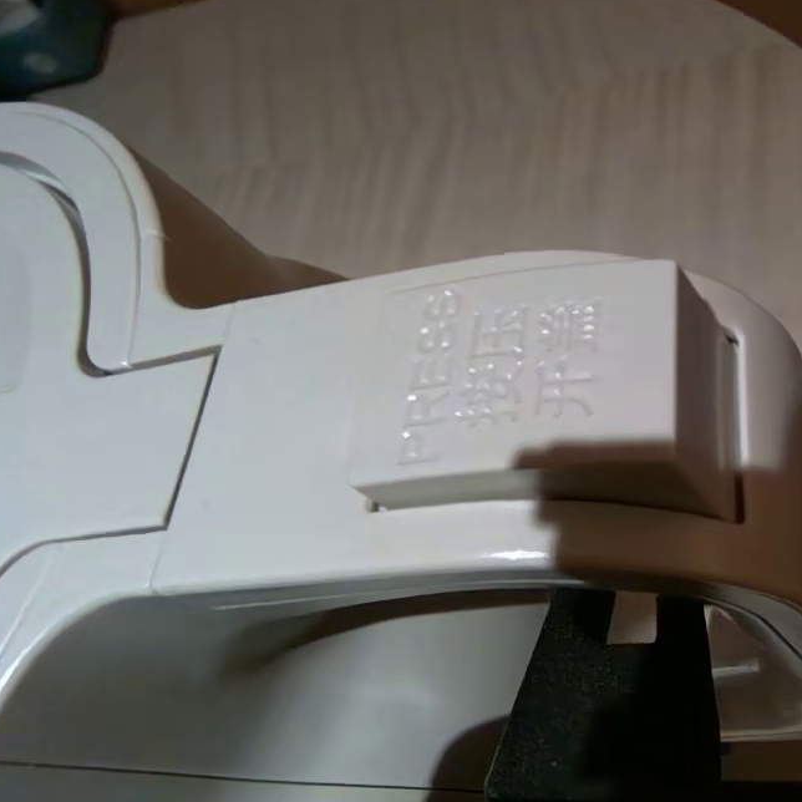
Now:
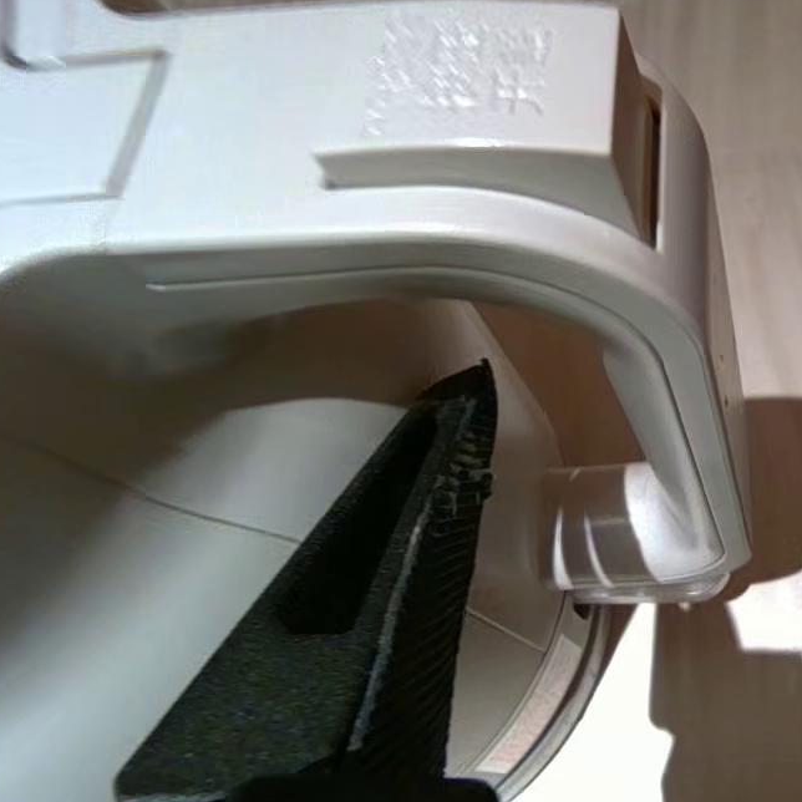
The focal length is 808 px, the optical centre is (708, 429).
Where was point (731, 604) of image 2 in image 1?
out of view
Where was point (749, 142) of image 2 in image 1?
out of view
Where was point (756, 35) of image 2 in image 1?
out of view
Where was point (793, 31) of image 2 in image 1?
out of view
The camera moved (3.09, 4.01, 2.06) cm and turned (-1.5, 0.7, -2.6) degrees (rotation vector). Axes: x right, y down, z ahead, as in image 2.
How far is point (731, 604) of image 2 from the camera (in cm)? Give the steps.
Match in image 1: out of view, so can't triangulate
Depth by eye ~ 23.2 cm
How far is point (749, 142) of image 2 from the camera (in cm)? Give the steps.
Match in image 1: out of view, so can't triangulate
Depth by eye ~ 28.9 cm
